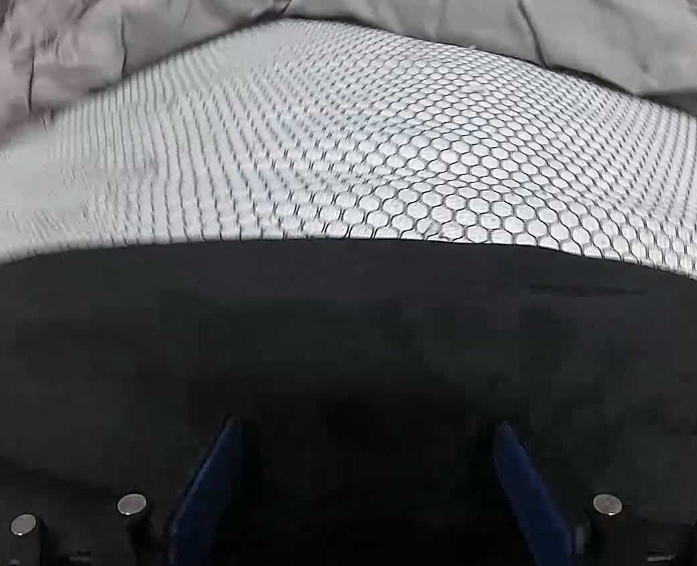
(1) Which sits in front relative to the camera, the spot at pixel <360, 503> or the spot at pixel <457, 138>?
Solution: Closer: the spot at pixel <360, 503>
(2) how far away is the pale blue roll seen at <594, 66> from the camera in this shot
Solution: I can't find the pale blue roll in this picture.
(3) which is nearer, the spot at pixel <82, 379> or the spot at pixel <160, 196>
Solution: Pretty sure it's the spot at pixel <82, 379>.
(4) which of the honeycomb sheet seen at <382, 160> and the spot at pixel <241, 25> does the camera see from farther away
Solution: The spot at pixel <241, 25>, I'd say.
